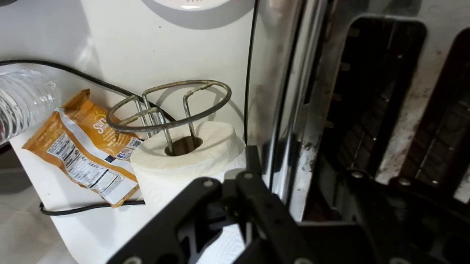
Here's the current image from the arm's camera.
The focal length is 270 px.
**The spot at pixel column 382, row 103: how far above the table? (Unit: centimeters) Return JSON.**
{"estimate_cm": 16.5}

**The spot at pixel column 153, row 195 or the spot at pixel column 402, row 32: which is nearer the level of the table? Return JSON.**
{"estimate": "spot at pixel column 153, row 195"}

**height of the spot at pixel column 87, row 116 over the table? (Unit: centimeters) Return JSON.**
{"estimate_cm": 3.7}

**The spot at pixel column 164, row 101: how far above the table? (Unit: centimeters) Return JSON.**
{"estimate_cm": 0.0}

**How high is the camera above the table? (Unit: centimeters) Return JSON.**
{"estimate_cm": 31.6}

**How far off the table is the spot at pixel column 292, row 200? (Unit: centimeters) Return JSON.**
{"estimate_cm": 18.3}

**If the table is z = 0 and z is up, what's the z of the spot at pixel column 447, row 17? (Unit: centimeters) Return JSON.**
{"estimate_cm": 17.9}

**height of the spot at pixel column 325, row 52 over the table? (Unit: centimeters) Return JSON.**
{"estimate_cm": 18.0}

